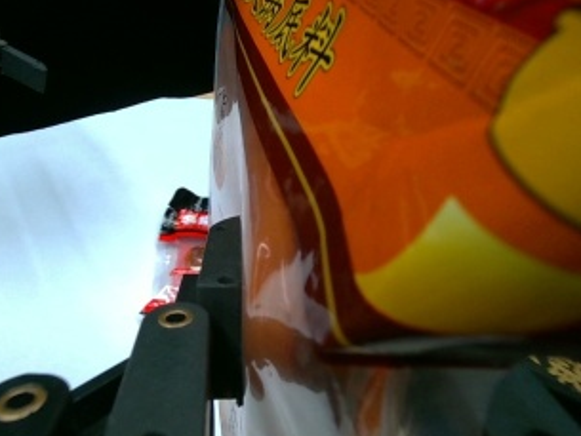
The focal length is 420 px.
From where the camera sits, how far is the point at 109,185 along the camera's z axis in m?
0.467

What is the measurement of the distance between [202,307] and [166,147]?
1.596 ft

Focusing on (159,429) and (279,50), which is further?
(279,50)

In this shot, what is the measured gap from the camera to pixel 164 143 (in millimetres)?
543

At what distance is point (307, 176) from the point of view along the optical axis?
0.236 feet

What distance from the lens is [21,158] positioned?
484 mm

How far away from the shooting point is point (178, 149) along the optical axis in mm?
536

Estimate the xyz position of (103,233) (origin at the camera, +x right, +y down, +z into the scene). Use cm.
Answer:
(-19.3, 1.6, 41.1)

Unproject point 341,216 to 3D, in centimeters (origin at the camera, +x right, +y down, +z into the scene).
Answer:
(0.8, 0.0, 6.3)

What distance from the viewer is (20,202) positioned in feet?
1.406

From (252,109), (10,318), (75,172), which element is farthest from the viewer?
(75,172)

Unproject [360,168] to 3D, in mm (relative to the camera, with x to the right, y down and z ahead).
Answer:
(10, -7, 61)

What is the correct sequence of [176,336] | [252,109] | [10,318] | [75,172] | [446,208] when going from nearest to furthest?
[446,208] → [176,336] → [252,109] → [10,318] → [75,172]

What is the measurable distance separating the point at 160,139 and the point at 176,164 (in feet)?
0.203

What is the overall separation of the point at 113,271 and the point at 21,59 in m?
0.202

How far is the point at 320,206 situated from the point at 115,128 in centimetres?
56.1

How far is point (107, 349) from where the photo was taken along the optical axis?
0.319 metres

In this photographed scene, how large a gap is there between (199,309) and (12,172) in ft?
1.650

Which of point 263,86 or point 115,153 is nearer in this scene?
point 263,86

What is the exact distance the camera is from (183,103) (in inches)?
24.65

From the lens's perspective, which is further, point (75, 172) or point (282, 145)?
point (75, 172)

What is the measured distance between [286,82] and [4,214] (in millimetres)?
452

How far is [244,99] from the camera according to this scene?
0.097 meters
